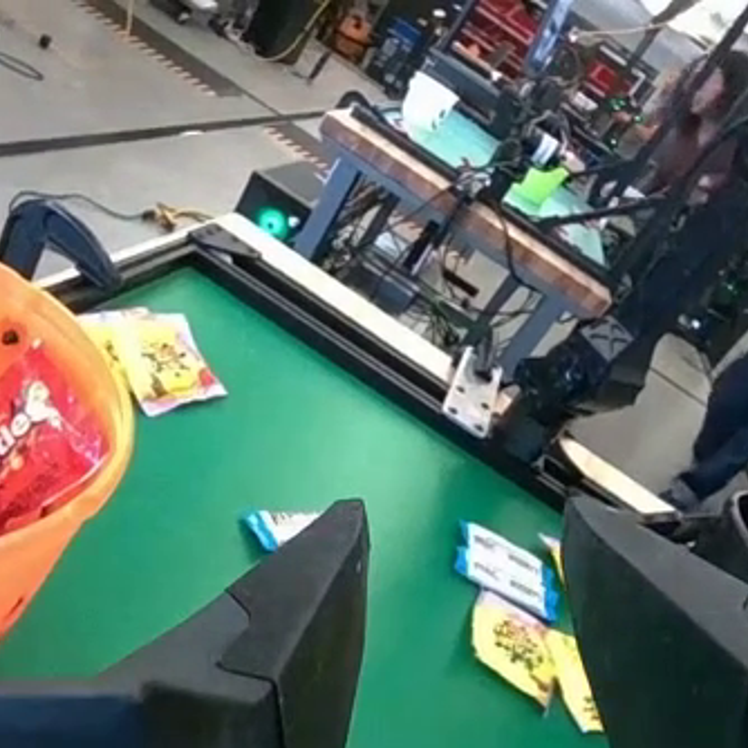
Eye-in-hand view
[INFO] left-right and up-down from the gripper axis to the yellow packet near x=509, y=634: Right: 6 cm; down: 27 cm
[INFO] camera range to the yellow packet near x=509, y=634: 51 cm
